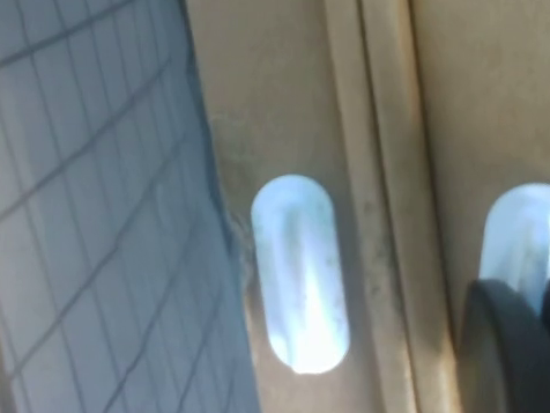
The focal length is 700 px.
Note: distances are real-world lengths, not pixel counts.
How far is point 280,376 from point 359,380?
0.017 metres

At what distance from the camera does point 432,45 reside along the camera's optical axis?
4.76 inches

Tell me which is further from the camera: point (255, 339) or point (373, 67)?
point (255, 339)

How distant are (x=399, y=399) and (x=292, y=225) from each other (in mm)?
41

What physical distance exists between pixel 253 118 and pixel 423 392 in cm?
6.3

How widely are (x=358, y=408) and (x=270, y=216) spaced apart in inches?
1.73

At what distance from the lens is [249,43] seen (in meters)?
0.131

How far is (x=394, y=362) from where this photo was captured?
13.7 centimetres

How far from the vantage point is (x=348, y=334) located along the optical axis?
0.140 metres

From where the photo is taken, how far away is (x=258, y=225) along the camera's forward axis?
137 millimetres

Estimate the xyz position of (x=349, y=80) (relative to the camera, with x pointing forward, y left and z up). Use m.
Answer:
(0.126, -0.013, 0.023)

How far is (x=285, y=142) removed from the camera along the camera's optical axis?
0.134 metres

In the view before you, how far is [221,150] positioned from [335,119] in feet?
0.079

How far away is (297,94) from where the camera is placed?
0.429ft

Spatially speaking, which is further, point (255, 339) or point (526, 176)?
point (255, 339)

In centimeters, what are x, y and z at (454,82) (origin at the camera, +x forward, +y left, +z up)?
(12.1, -3.1, 2.1)

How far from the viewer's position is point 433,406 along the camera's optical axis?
0.451ft

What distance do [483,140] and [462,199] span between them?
0.011 metres

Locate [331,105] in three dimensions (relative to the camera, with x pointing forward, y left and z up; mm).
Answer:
(129, -10, 19)

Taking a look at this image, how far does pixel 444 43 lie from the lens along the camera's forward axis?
4.73 inches
